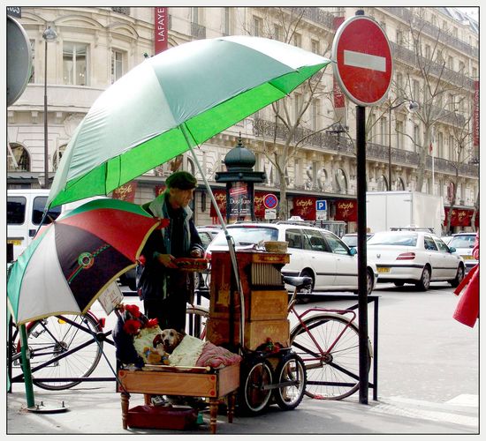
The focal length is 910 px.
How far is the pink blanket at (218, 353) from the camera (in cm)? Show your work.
Endpoints: (202, 348), (239, 362)
True size ≈ 25.6 cm
Size in the image = √((239 − 202)² + (362 − 348)²) = 40 px
Distance from the camera = focal length × true size ÷ size in the image = 910 × 25.6 ÷ 40 = 582.4 cm
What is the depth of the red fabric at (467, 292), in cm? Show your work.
Endpoints: (475, 265), (471, 327)
True size ≈ 38.8 cm
Size in the image = √((475 − 471)² + (327 − 265)²) = 62 px
Distance from the camera = focal length × true size ÷ size in the image = 910 × 38.8 ÷ 62 = 569.5 cm
